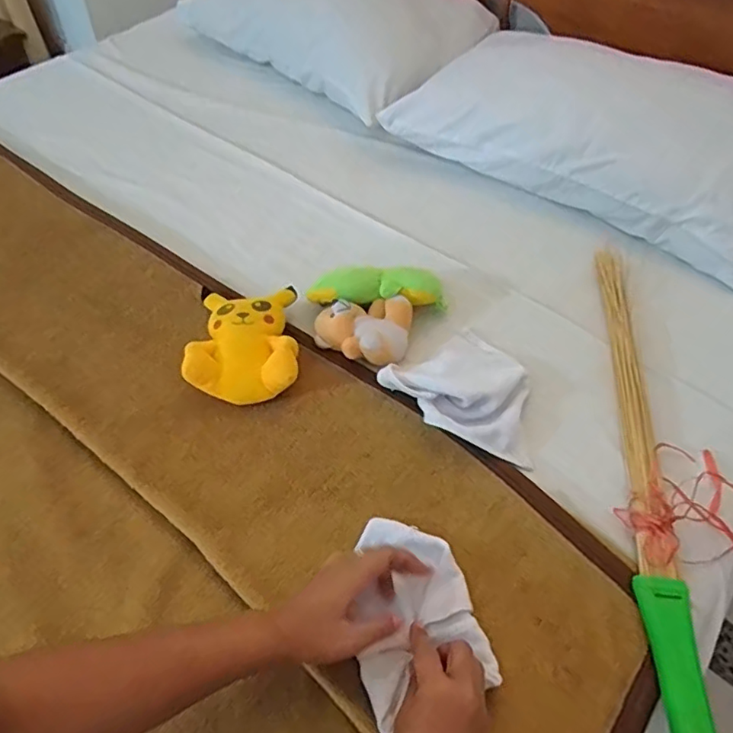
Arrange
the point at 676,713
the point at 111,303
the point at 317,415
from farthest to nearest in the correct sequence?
1. the point at 111,303
2. the point at 317,415
3. the point at 676,713

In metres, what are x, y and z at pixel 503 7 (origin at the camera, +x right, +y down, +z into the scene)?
(0.296, -0.779, 1.256)

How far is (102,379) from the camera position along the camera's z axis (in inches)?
28.53

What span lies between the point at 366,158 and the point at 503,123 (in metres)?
0.241

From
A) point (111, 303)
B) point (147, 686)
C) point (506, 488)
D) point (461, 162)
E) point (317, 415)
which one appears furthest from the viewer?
point (461, 162)

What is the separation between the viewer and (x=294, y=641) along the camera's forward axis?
0.461 meters

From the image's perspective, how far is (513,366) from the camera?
716 millimetres

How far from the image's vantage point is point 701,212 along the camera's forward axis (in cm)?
83.7

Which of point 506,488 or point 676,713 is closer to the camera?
point 676,713

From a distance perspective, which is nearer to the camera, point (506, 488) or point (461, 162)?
point (506, 488)

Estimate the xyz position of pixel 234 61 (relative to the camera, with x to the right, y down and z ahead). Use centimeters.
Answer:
(-30.1, -69.6, 132.1)

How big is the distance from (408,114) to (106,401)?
69.5 cm

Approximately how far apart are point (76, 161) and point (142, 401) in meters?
1.092

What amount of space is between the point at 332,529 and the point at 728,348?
58.4cm

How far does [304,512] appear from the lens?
60.4 cm

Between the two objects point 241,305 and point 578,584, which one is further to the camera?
point 241,305

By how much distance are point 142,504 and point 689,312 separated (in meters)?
0.757

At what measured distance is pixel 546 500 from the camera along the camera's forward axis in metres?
0.618

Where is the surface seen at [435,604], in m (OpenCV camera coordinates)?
(0.064, 0.221, 0.539)

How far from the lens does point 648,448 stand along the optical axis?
0.639 meters

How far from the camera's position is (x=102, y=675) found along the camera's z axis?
378mm

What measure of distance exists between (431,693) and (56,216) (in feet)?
3.008

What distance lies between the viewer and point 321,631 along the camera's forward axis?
0.467 metres
